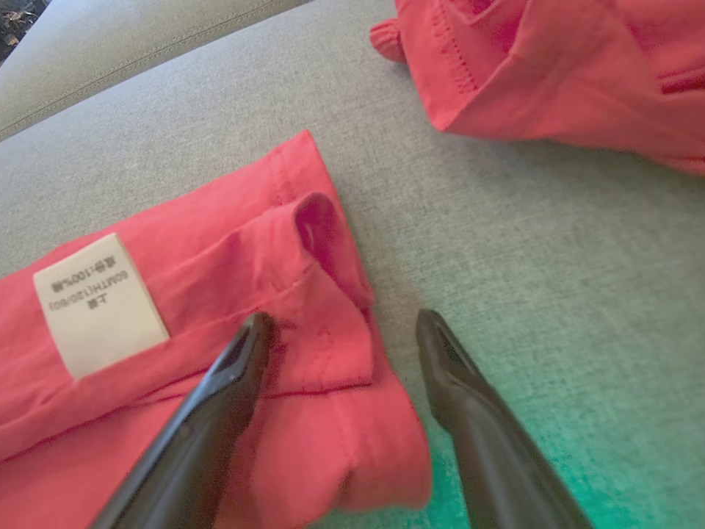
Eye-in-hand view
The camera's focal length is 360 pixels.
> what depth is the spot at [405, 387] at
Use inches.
4 inches.
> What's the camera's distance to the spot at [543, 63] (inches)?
4 inches.
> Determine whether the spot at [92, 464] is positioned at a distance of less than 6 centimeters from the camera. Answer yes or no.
No.
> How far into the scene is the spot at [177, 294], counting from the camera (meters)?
0.10 meters.
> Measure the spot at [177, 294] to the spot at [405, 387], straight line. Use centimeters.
7 centimeters.
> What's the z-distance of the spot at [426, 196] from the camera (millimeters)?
125 millimeters.
